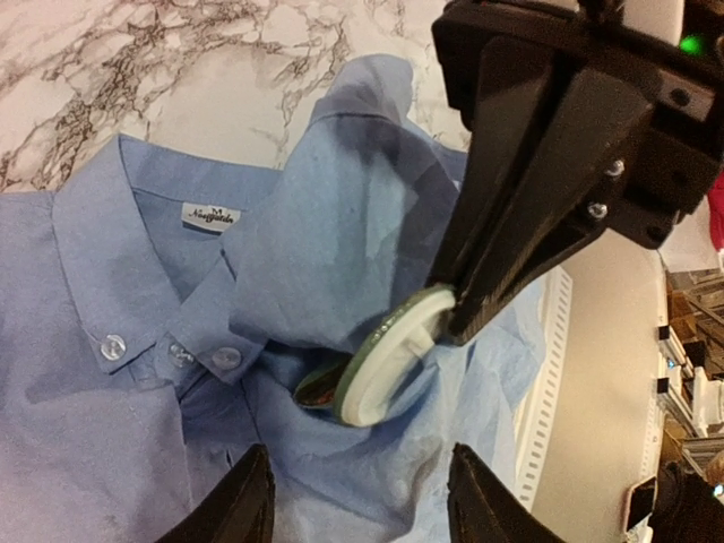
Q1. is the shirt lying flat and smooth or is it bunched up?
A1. it's partly bunched up, with the fabric rumpled and raised near the middle.

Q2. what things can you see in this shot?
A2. there's a blue collared shirt, a marble-patterned surface, a black robot gripper and a round white piece with a green edge.

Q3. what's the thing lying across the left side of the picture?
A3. it's a light blue button-up shirt with a collar.

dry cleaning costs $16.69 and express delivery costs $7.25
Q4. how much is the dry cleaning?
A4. the dry cleaning is $16.69.

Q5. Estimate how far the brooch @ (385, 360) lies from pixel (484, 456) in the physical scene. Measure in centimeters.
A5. Approx. 20.9 centimeters.

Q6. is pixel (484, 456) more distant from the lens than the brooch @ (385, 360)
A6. Yes.

